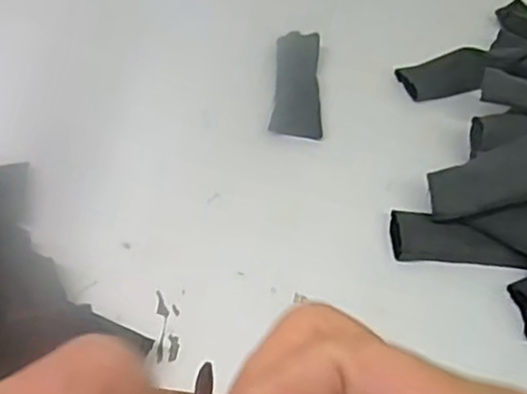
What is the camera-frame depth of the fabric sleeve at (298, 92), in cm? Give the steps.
Edge pixels: (298, 31), (291, 136)
Physical size parallel to the image plane ≈ 8.7 cm
Size in pixels = sqrt((298 - 291)^2 + (136 - 31)^2) = 105 px
Focal length ≈ 690 px
Distance from the camera = focal length * physical size / size in pixels = 690 * 8.7 / 105 = 57.2 cm
